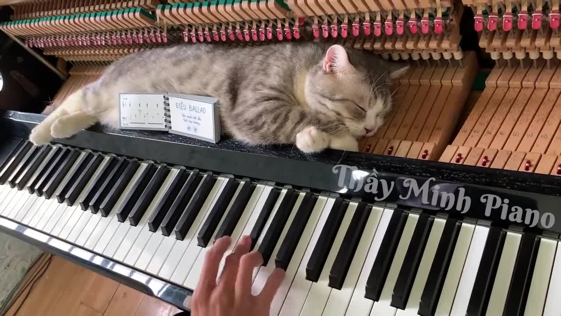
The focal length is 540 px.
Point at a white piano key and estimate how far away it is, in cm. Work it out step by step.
Position in the image: (202, 253)
Endpoints: (186, 287), (240, 182)
Size in pixels = sqrt((240 - 186)^2 + (287 - 182)^2) = 118 px
Real size ≈ 13.4 cm
Depth = focal length * real size / size in pixels = 540 * 13.4 / 118 = 61.3 cm
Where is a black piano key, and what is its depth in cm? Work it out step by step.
Position in the image: (412, 261)
Endpoints: (397, 307), (427, 214)
Size in pixels = sqrt((427 - 397)^2 + (307 - 214)^2) = 98 px
Real size ≈ 9.3 cm
Depth = focal length * real size / size in pixels = 540 * 9.3 / 98 = 51.2 cm
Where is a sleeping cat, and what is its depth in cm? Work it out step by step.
Position in the image: (248, 93)
Endpoints: (32, 132), (388, 93)
Size in pixels = sqrt((388 - 32)^2 + (132 - 93)^2) = 358 px
Real size ≈ 46.7 cm
Depth = focal length * real size / size in pixels = 540 * 46.7 / 358 = 70.4 cm
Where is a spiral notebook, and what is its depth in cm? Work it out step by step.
Position in the image: (172, 113)
Endpoints: (119, 107), (218, 120)
Size in pixels = sqrt((218 - 119)^2 + (120 - 107)^2) = 100 px
Real size ≈ 13.2 cm
Depth = focal length * real size / size in pixels = 540 * 13.2 / 100 = 71.3 cm
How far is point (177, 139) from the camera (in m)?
0.702
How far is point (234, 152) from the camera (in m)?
0.650
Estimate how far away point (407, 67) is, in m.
0.640
